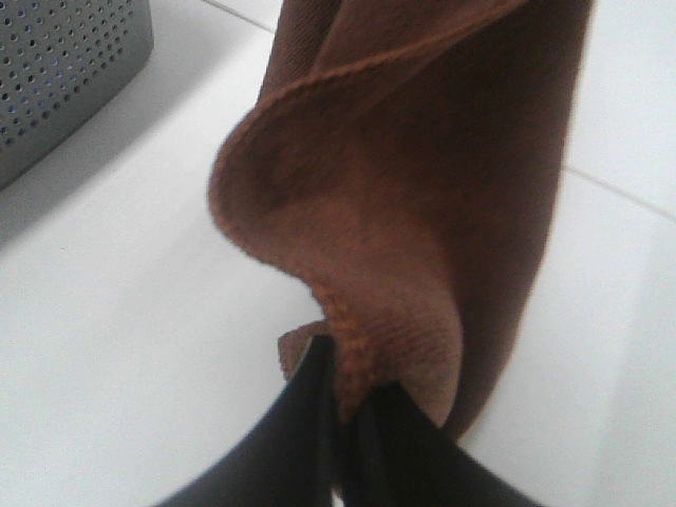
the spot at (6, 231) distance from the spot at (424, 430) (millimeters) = 340
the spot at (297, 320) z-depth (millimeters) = 317
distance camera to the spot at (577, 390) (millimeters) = 311
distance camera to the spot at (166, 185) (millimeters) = 365
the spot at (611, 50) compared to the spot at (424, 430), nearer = spot at (424, 430)
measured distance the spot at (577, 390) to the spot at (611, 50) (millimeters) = 347
